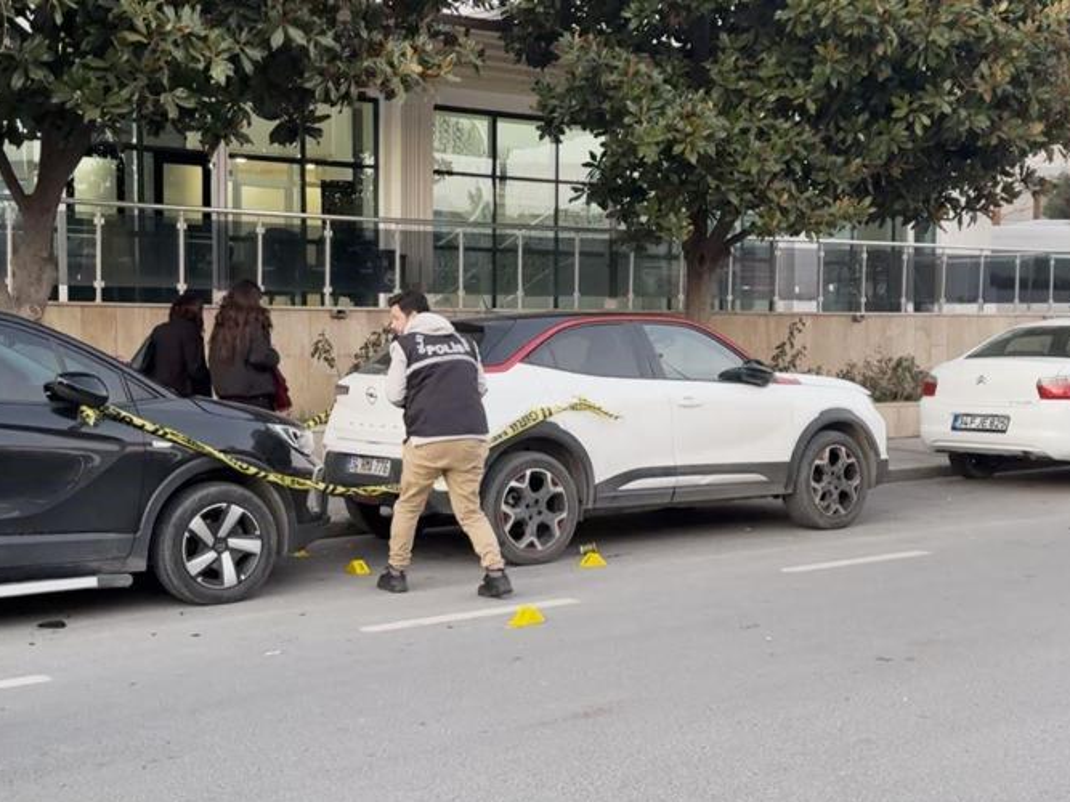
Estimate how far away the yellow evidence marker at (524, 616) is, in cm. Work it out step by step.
Edges: (508, 621), (544, 616)
Physical span across the line of sight ≈ 19.2 cm
Span in pixels = √((544 - 508)² + (621 - 616)²) = 36 px
Focal length ≈ 1330 px
Distance = focal length · physical span / span in pixels = 1330 · 19.2 / 36 = 709.3 cm
